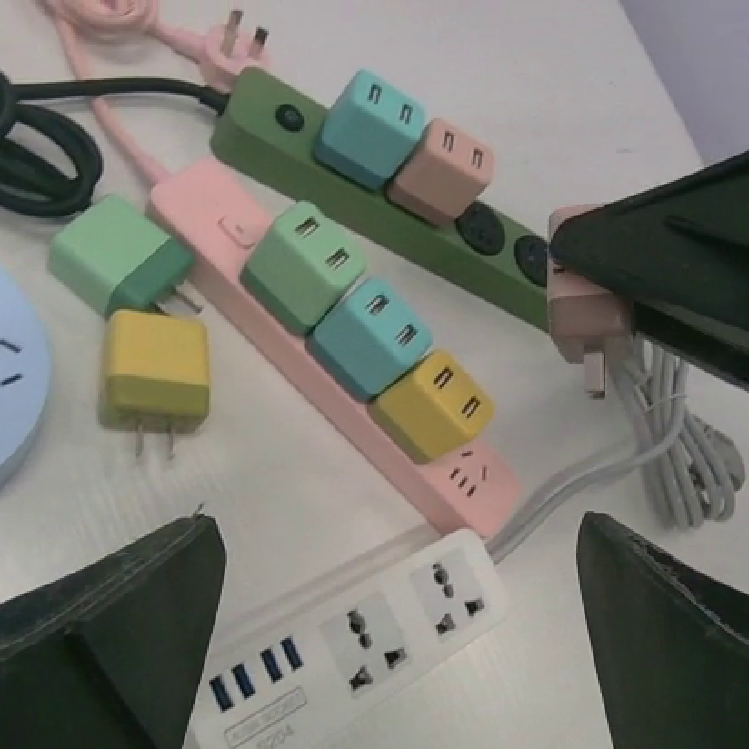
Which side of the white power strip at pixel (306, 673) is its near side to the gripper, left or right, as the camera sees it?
right
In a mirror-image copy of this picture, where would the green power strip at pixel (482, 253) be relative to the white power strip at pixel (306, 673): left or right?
left
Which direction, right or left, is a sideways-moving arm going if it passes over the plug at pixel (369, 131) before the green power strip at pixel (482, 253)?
right
